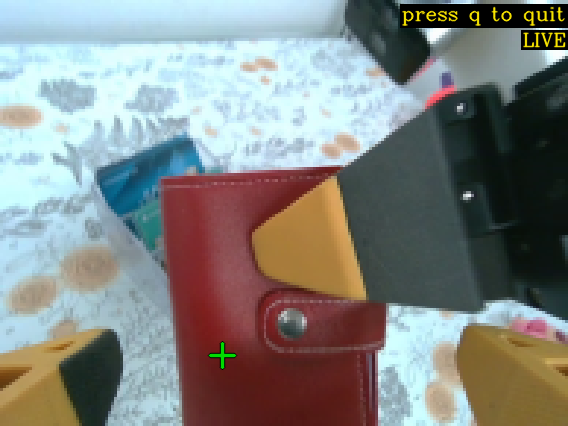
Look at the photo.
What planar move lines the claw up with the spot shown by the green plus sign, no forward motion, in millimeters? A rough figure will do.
22 to the left, then 24 down
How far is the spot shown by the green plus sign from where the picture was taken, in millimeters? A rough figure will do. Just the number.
120
